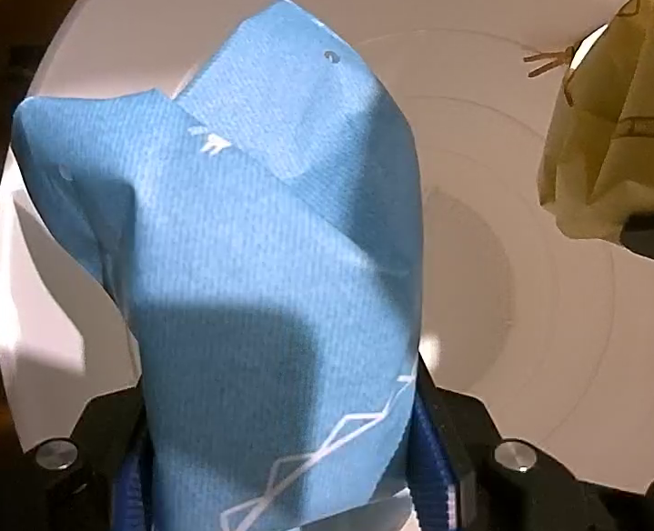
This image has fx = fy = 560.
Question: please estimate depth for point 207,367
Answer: Along the camera's viewing axis, point 207,367 is 2.7in out.

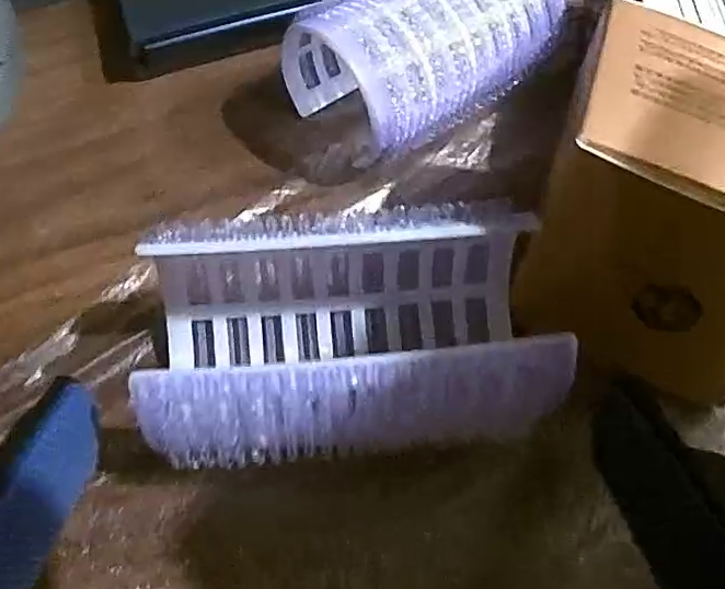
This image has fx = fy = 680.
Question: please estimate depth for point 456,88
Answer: Along the camera's viewing axis, point 456,88 is 5.9in out.

